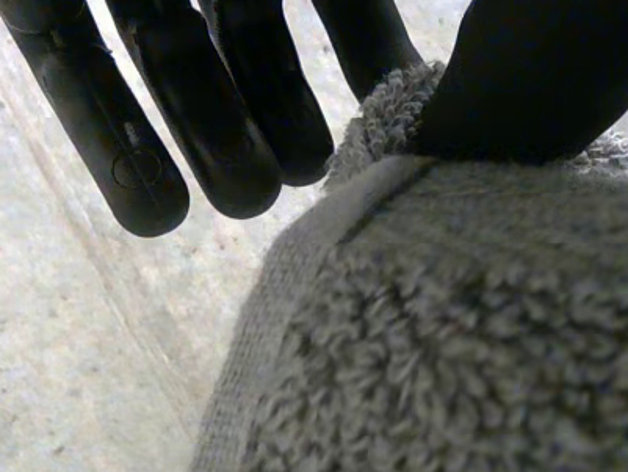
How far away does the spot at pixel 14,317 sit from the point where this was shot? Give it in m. 0.704 m.
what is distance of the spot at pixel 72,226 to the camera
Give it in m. 0.766 m.
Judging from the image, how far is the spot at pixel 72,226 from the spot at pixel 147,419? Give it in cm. 25.6 cm.
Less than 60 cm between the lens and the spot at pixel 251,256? Nope.
